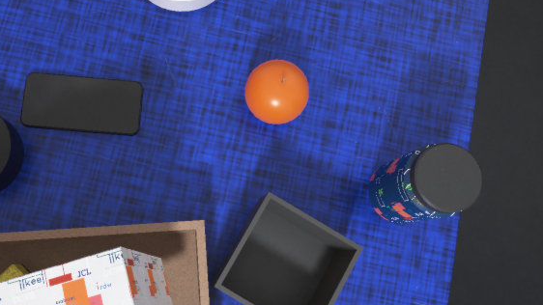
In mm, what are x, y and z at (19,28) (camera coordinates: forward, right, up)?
(623, -322, 159)

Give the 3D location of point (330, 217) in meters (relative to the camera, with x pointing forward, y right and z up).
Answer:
(0.641, 0.074, -0.082)

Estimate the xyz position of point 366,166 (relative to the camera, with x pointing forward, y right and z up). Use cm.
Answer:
(66.2, 12.1, -1.9)

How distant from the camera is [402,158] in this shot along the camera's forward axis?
22.79 inches

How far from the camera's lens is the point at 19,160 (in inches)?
22.78

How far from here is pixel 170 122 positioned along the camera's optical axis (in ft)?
2.07

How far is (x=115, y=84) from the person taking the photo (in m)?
0.62

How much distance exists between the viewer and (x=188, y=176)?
62.1 cm

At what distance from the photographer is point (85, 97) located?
2.004ft

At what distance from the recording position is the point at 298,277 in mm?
616

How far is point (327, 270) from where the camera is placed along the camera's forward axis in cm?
61.7

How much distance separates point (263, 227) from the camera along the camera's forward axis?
2.037 ft

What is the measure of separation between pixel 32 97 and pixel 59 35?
91 mm
